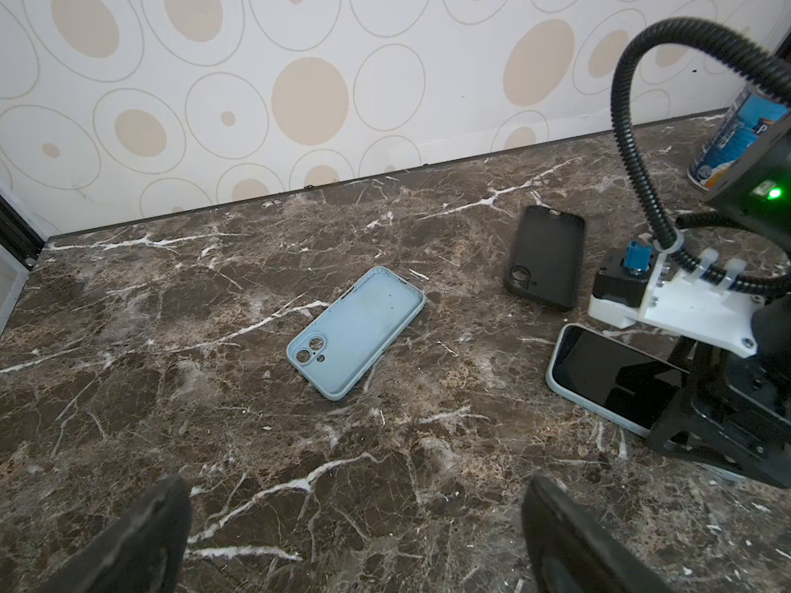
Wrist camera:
Q1. After the wrist spins the camera 180 degrees about its viewing axis, where does the black case @ [545, 257] appear, left or right?
A1. left

Q2. To approach the black case @ [545, 257], should a gripper at the image's centre head left or right in the picture?
A2. right

Q3. From the camera's view, to sweep the phone away from the gripper, do you sweep to the right?
A3. yes

Q4. If the phone gets towed away from the middle of the image, which side goes first, right or left?
A4. right

